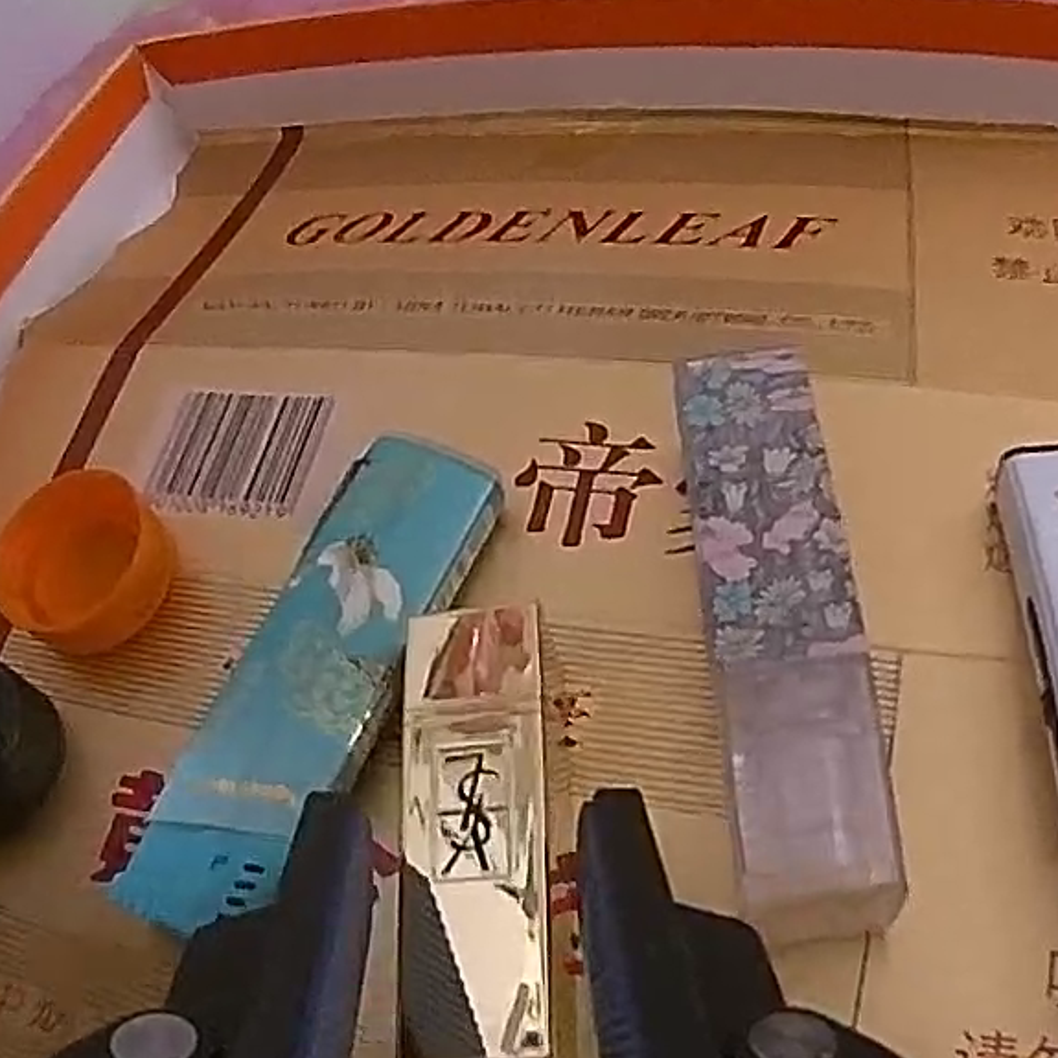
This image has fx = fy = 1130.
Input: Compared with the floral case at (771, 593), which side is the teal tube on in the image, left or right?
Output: Left
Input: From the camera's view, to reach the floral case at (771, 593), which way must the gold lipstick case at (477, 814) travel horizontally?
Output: Right
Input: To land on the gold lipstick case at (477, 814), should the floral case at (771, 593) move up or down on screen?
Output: Down
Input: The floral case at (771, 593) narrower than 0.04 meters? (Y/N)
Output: Y
